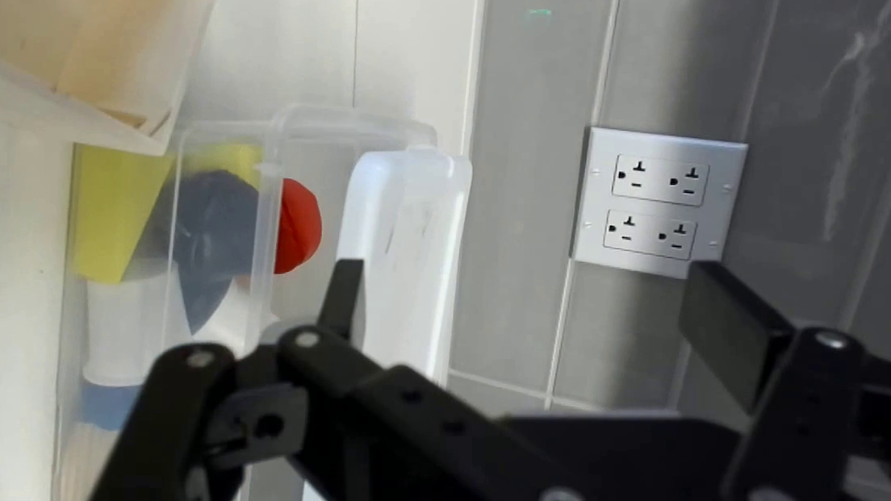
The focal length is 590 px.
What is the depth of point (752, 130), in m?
0.436
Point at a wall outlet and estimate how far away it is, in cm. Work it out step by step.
Position in the image: (653, 179)
Endpoints: (658, 200), (663, 160)
Size in the image = sqrt((663 - 658)**2 + (200 - 160)**2) = 40 px
Real size ~ 3.1 cm
Depth = focal length * real size / size in the image = 590 * 3.1 / 40 = 45.7 cm
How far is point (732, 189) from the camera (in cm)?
44.4
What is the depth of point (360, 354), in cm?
11.0
